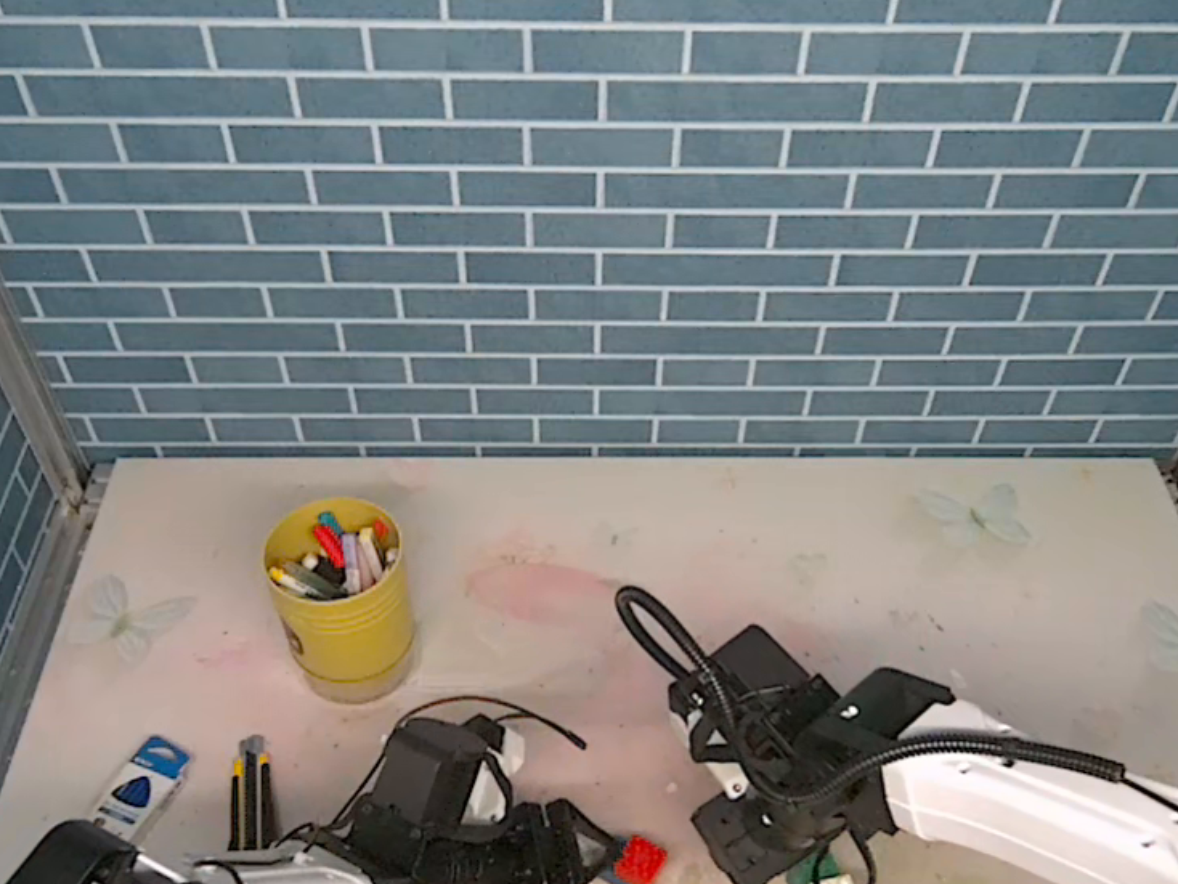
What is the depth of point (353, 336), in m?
1.137
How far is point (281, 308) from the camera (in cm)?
111.4
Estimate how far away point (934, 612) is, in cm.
112.0
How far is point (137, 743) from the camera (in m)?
1.017
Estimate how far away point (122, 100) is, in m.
0.952
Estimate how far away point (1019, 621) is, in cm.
112.8
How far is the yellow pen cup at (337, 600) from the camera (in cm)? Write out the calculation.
Opposite edges: (337, 499), (337, 700)
Physical size ≈ 17.2 cm
Size in the image = 700 - 499 = 201 px
Focal length ≈ 1180 px
Distance from the camera = focal length × physical size / size in the image = 1180 × 17.2 / 201 = 101.0 cm
